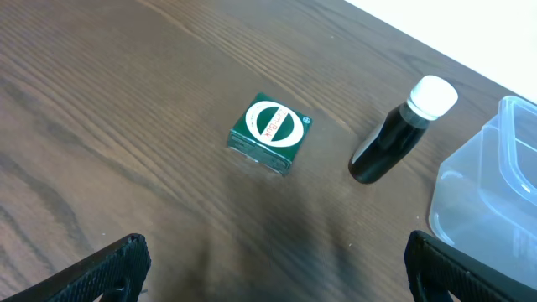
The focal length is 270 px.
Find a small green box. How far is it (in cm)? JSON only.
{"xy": [269, 130], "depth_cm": 25.1}
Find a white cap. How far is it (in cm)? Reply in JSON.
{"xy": [433, 95], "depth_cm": 20.2}
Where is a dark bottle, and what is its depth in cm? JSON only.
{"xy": [394, 137], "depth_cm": 23.1}
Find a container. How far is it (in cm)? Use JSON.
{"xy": [483, 205], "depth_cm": 21.9}
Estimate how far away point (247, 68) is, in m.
0.338
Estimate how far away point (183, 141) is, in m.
0.251
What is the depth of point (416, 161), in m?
0.319
